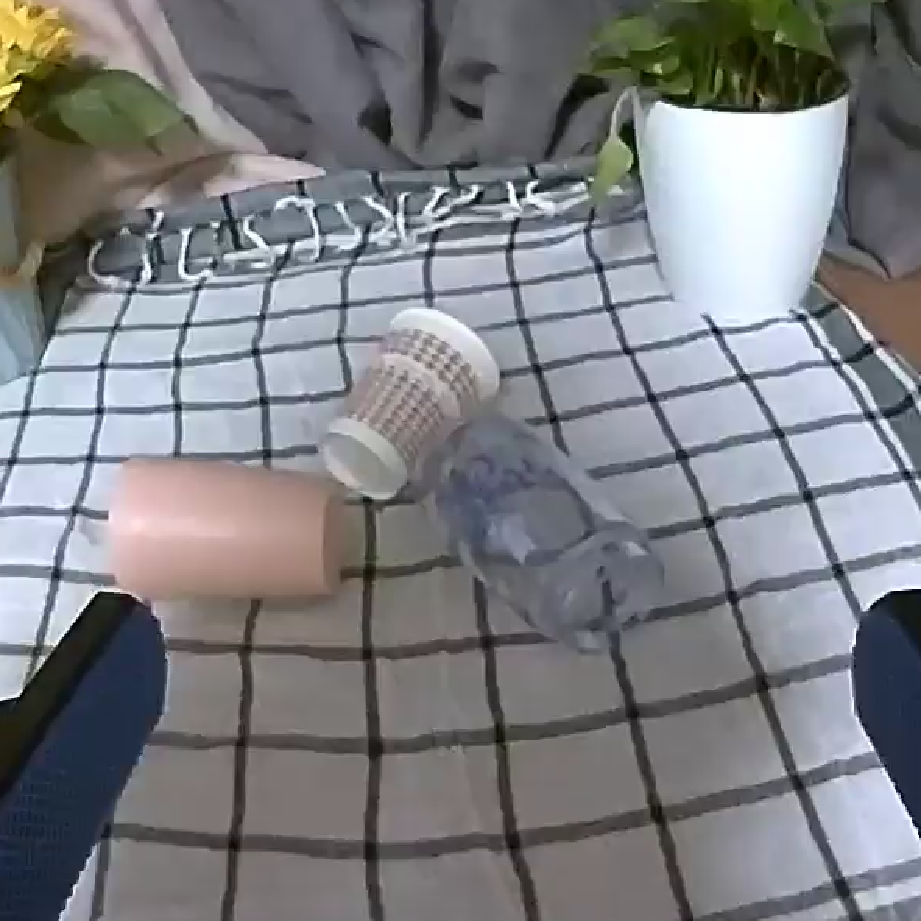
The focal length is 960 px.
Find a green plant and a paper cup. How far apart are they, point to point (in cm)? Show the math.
Green plant: pixel (741, 25), depth ~ 55.9 cm
Paper cup: pixel (429, 376), depth ~ 52.6 cm
Offset in the image plane ~ 28.4 cm
Depth offset = 55.9 - 52.6 = 3.3 cm
Distance = sqrt(offset in the image plane**2 + depth offset**2) = sqrt(28.4**2 + 3.3**2) = 28.6 cm
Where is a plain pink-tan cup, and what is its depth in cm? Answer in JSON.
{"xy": [195, 524], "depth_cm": 43.9}
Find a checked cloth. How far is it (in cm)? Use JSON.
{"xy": [429, 868], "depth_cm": 34.1}
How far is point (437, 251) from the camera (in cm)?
75.3
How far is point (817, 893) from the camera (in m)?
0.311
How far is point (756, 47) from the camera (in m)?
0.580
